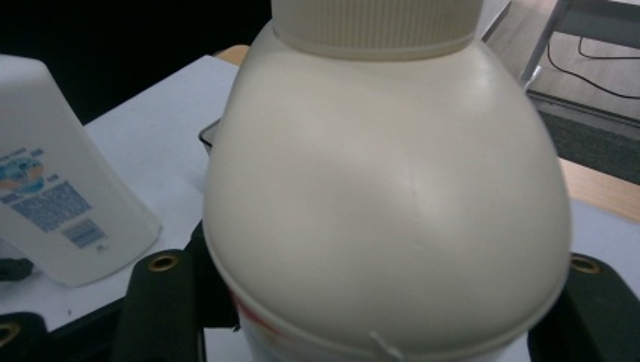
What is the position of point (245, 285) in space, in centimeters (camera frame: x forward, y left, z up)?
(6.4, 1.5, -2.1)

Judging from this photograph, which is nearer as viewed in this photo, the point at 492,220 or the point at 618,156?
the point at 492,220

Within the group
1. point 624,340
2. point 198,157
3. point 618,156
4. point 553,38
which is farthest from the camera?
point 553,38

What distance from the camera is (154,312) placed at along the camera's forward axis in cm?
6.3

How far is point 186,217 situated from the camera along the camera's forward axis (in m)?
0.359

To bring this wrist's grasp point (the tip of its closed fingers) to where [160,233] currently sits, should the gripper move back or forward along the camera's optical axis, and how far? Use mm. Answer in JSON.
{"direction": "forward", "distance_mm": 236}

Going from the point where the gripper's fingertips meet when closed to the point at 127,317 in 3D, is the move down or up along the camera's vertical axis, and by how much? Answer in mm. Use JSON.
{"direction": "down", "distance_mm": 20}

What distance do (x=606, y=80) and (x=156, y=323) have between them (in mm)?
2012

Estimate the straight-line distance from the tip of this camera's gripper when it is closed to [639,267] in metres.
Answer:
0.340

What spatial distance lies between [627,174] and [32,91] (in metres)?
1.582

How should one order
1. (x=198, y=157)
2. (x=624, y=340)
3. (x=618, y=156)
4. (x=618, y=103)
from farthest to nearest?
(x=618, y=103)
(x=618, y=156)
(x=198, y=157)
(x=624, y=340)

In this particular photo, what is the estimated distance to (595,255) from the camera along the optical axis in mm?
303

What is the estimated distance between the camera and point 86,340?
75 mm

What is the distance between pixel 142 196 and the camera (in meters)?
0.381

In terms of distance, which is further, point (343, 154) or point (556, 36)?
point (556, 36)

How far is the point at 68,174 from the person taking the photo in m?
0.241

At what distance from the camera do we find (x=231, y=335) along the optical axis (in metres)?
0.276

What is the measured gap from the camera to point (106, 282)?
1.032 ft

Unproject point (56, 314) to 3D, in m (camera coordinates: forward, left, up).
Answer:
(0.297, 0.240, -0.122)

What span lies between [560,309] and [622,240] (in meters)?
0.344

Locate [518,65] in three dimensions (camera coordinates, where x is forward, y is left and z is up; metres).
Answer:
(1.614, -0.987, 0.570)

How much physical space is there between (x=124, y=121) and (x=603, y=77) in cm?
193.4

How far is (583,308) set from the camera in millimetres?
64

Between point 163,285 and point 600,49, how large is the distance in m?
2.228

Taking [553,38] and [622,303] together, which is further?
[553,38]

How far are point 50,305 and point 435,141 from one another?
1.256ft

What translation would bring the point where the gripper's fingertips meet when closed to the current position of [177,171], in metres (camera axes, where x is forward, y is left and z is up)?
(0.293, 0.185, 0.018)
